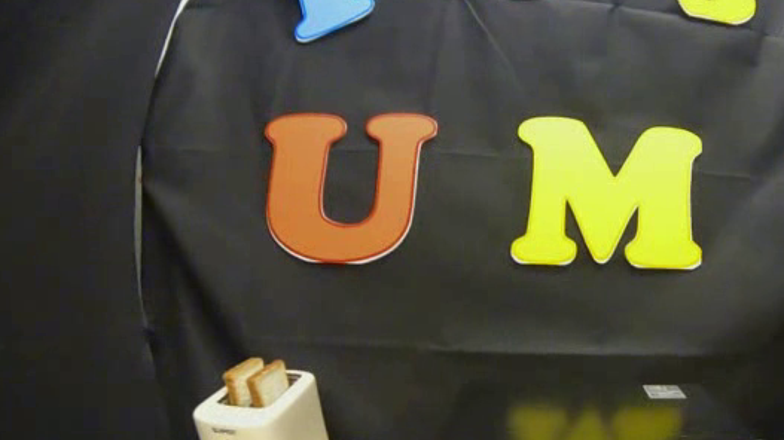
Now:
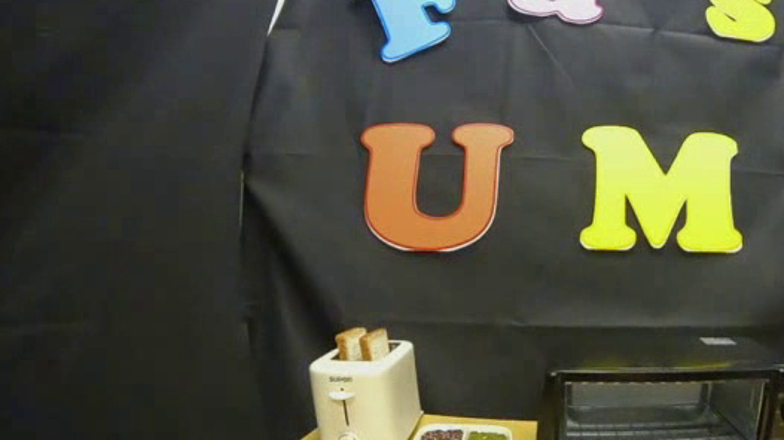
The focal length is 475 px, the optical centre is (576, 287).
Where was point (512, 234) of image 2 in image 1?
[433, 243]
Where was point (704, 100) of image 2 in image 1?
[666, 89]
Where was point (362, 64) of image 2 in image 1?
[274, 46]
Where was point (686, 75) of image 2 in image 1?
[647, 59]
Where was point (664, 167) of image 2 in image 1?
[614, 167]
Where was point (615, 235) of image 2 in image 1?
[552, 247]
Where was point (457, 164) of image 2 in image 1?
[371, 161]
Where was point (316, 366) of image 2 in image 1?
[201, 410]
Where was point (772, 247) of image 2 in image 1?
[735, 263]
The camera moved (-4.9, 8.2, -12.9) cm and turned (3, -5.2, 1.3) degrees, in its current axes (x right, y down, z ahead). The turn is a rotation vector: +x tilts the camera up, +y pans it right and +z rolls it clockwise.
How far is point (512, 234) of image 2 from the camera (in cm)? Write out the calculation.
In image 1: (433, 243)
Lens distortion: too large to triangulate
Depth by eye ≈ 92.1 cm
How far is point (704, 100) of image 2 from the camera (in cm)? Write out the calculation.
In image 1: (666, 89)
Lens distortion: too large to triangulate
Depth by eye ≈ 95.7 cm
